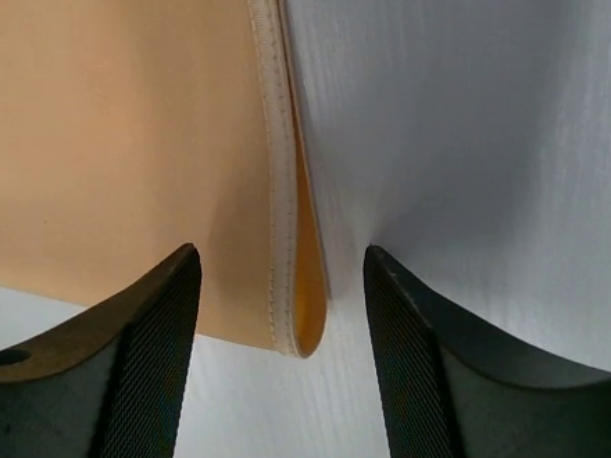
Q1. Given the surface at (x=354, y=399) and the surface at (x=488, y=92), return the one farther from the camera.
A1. The surface at (x=354, y=399)

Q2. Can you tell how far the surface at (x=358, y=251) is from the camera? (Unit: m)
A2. Roughly 0.156 meters

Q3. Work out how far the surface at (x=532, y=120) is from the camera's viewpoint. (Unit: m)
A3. Roughly 0.118 meters

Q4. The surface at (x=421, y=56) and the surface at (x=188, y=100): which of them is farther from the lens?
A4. The surface at (x=188, y=100)

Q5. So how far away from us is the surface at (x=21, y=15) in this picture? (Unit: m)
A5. Roughly 0.155 meters

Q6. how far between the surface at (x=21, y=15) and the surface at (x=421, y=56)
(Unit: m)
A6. Roughly 0.119 meters

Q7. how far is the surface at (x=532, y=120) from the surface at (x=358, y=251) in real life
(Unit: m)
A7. Roughly 0.059 meters

